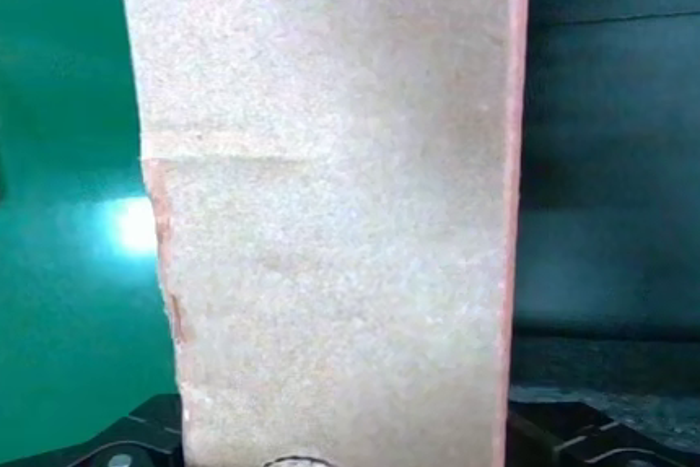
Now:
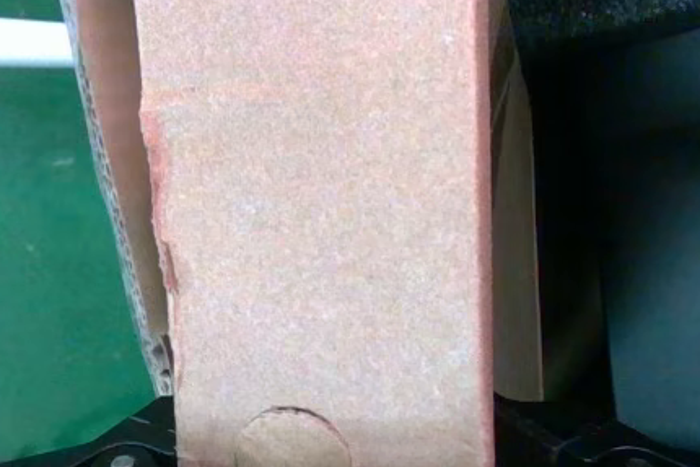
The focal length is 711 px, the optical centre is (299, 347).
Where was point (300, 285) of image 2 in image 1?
moved
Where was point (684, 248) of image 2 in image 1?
hidden
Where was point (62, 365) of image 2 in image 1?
out of view
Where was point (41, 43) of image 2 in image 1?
out of view
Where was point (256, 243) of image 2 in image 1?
moved
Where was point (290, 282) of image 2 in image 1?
moved
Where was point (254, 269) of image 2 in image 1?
moved
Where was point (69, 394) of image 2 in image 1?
out of view
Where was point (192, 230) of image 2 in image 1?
moved
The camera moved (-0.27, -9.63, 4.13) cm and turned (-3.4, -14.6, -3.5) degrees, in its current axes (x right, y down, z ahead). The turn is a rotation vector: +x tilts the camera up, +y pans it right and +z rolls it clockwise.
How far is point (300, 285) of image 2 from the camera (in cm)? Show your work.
Match in image 1: it moved, so can't triangulate
Depth by eye: about 11.6 cm
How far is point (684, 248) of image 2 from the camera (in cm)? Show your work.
Match in image 1: hidden, so can't triangulate
Depth by eye: about 37.1 cm
